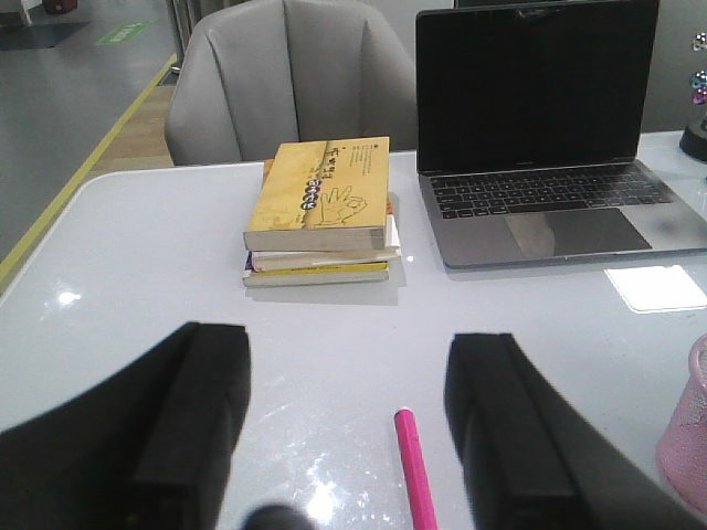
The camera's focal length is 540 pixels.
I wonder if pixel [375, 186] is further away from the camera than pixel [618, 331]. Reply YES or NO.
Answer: YES.
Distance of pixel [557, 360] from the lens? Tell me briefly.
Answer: About 473 millimetres from the camera.
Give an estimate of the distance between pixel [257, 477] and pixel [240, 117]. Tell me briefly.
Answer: That's roughly 773 millimetres.
